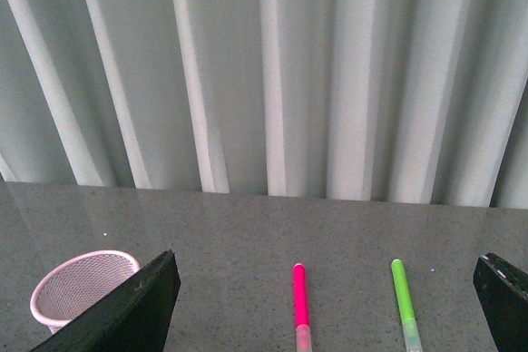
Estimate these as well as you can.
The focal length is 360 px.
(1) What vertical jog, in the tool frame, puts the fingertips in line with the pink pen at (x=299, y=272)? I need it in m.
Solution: 0.263 down
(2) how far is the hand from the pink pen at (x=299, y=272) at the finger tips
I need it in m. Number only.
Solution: 0.376
